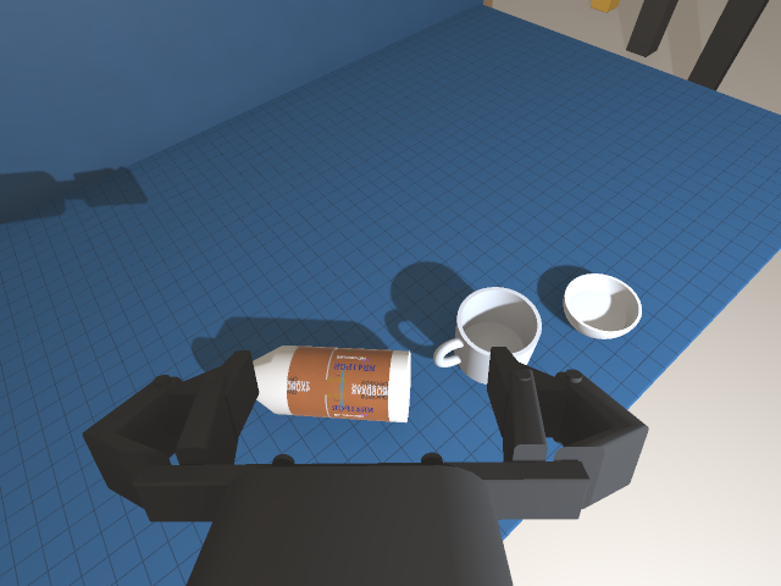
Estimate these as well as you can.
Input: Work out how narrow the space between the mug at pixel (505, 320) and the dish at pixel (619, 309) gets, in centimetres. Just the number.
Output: 5.0
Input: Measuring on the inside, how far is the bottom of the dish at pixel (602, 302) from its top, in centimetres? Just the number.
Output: 2.0
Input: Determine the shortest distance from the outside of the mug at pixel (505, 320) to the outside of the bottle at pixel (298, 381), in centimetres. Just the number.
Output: 2.2
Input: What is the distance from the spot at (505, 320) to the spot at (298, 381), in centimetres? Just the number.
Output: 22.6
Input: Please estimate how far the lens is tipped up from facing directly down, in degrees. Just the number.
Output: 35
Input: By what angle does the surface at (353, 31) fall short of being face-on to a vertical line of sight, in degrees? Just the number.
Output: 90
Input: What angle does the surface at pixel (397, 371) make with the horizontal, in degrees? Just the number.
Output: 0
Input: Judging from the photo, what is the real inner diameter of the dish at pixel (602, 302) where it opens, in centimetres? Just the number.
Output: 7.0
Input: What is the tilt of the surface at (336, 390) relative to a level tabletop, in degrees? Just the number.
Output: 34
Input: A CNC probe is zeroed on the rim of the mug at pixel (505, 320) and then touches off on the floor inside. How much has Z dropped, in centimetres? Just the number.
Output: 6.0
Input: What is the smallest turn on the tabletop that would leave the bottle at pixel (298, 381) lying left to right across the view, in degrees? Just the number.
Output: 5
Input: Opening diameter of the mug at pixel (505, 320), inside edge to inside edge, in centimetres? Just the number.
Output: 7.0
